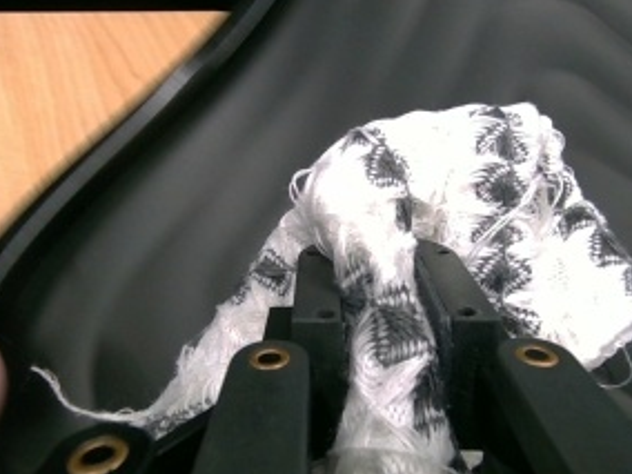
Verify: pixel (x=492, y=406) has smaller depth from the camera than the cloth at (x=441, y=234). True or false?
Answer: True
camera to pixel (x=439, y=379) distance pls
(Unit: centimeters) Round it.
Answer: Its depth is about 8 cm.
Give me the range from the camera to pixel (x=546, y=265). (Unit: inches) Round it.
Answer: 4 in.
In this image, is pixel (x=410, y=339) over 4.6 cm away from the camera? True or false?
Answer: True
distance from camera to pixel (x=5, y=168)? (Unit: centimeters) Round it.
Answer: It's roughly 28 cm from the lens.
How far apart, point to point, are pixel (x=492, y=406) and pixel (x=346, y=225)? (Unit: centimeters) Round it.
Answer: Around 4 cm, point to point.
